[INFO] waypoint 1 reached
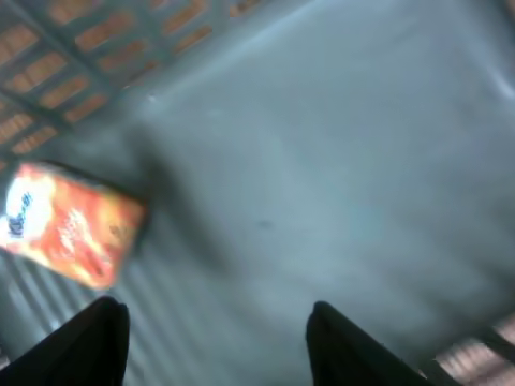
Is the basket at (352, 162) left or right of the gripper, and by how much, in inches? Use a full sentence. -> Taken left-right from the claw, the basket at (352, 162) is located 3.4 in right.
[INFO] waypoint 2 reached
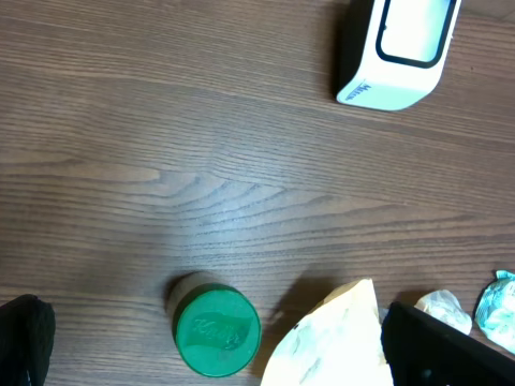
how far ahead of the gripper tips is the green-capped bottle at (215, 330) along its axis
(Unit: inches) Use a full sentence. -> The along-axis distance from the fingertips to the green-capped bottle at (215, 330) works out to 4.6 in.
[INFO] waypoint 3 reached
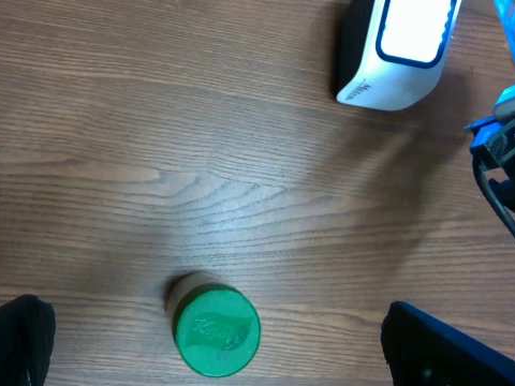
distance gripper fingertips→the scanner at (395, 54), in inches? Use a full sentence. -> The scanner at (395, 54) lies roughly 13.3 in from the fingertips.
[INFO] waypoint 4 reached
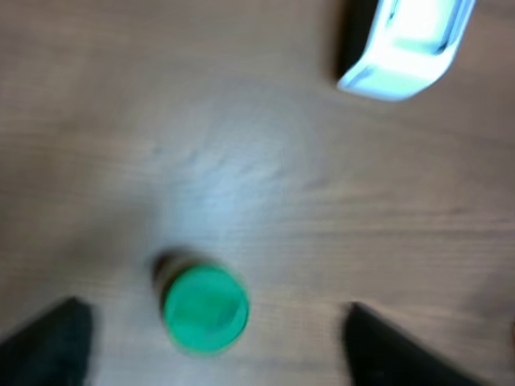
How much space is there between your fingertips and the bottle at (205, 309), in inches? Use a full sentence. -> The bottle at (205, 309) sits 6.6 in from the gripper's fingertips.
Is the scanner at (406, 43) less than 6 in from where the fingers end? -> No
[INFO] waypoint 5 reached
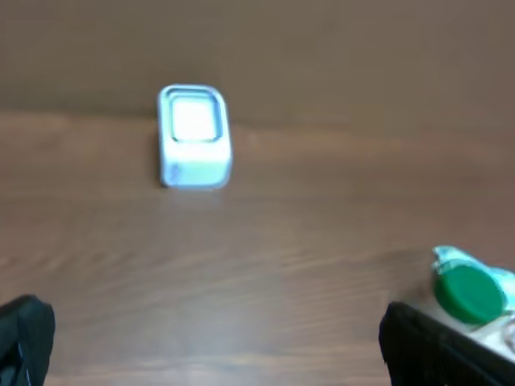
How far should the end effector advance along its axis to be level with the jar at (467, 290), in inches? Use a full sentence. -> Moving straight along its axis, the tool tip reaches the level of the jar at (467, 290) after 8.2 in.
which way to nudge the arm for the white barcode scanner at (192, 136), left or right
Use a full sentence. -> In this image, the white barcode scanner at (192, 136) sits on the gripper's left.
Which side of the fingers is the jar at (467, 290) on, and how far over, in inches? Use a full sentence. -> Laterally, the jar at (467, 290) lies away from the gripper tips by 10.4 in right.
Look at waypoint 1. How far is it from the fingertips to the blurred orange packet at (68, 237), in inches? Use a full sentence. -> The gap from the gripper tips to the blurred orange packet at (68, 237) is around 5.0 in.
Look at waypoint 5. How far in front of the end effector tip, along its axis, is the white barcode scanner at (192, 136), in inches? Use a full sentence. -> Looking down the gripper's axis, the fingertips are behind the white barcode scanner at (192, 136) by 15.0 in.
